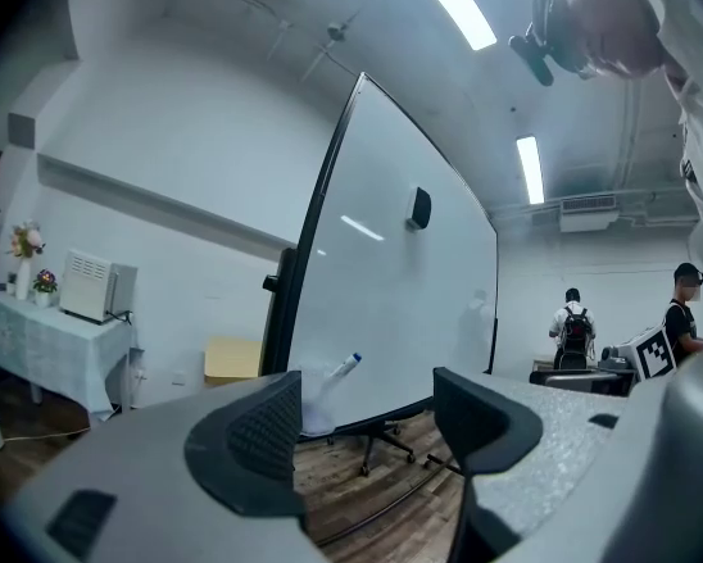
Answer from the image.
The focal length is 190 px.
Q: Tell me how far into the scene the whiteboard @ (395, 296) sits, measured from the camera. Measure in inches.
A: 17.2 in.
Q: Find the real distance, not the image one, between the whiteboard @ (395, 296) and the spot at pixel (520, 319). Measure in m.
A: 3.890 m.
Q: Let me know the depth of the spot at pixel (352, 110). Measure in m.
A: 0.365 m.
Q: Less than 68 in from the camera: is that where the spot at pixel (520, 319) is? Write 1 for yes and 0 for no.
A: 0
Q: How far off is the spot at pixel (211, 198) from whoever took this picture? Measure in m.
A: 1.146 m.
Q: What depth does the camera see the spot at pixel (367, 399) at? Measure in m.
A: 0.380 m.
